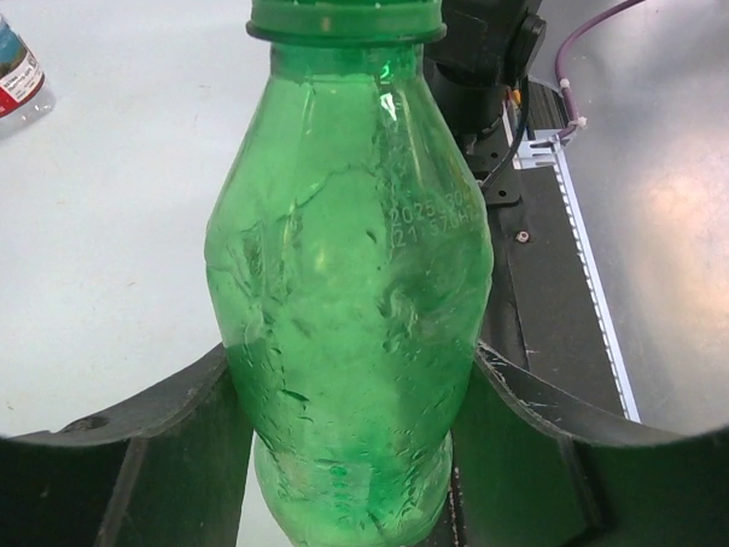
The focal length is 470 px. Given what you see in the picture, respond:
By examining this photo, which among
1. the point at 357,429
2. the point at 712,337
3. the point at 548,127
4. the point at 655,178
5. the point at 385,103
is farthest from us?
the point at 548,127

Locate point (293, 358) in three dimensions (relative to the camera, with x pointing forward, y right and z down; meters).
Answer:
(0.090, -0.014, 0.016)

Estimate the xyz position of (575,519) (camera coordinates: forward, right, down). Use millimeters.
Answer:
(62, 28, 33)

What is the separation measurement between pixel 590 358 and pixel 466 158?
7.43 inches

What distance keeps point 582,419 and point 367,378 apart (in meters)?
0.038

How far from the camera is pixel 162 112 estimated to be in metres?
0.461

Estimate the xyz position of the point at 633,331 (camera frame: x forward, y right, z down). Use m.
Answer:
(0.347, 0.199, 0.043)

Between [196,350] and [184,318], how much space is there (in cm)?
3.0

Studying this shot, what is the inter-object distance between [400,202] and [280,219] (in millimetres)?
21

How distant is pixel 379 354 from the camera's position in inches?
3.50

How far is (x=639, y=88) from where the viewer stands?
0.452 metres

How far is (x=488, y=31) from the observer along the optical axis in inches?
12.25

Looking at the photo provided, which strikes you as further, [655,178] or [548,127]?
[548,127]

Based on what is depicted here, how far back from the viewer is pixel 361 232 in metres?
0.081

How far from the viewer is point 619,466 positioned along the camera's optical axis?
5.1 cm

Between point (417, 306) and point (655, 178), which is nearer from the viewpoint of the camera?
point (417, 306)

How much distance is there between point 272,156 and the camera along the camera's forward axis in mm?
82

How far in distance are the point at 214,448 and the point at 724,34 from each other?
61.6 centimetres

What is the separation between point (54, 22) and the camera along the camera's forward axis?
0.531 m

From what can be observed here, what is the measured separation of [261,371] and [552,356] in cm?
29.1

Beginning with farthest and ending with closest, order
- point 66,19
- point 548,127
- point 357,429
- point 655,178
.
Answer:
1. point 66,19
2. point 548,127
3. point 655,178
4. point 357,429

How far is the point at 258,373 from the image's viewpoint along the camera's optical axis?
97mm

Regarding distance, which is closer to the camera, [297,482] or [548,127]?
[297,482]
